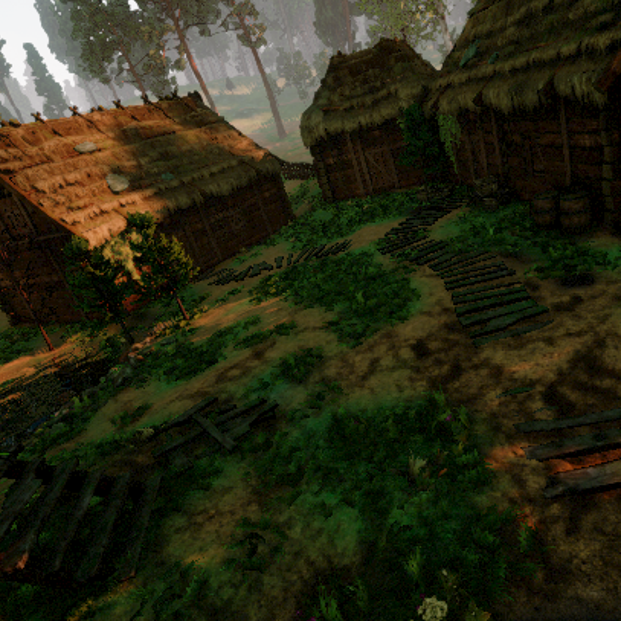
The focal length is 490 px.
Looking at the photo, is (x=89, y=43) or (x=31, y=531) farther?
(x=89, y=43)

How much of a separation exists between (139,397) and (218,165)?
52.0 feet

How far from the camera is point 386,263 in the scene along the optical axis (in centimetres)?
1376

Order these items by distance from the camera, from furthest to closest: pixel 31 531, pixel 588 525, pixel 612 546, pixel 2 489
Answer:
pixel 2 489, pixel 31 531, pixel 588 525, pixel 612 546

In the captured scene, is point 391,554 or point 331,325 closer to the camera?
point 391,554

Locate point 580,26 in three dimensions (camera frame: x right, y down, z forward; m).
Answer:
(6.61, -6.93, 11.19)

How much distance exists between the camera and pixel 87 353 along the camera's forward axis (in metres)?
18.6

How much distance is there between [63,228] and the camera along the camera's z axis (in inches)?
745

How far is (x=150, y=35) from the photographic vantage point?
213ft

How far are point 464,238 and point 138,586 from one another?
11275mm

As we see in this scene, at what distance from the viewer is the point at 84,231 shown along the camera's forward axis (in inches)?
752

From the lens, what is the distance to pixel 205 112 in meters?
27.7

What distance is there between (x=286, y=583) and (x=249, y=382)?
4910 millimetres

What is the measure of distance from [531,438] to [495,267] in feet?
20.5

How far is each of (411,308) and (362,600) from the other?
674 cm

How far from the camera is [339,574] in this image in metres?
4.87

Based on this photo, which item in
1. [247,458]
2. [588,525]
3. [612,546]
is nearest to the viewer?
[612,546]

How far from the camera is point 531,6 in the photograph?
45.5 feet

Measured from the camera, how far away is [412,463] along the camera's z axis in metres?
5.34

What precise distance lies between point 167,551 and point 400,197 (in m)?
18.4

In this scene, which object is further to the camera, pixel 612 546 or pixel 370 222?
pixel 370 222

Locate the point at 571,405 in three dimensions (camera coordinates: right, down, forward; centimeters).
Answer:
(335, 122, 586)

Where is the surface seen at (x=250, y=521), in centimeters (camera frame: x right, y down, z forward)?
(-68, 254, 600)
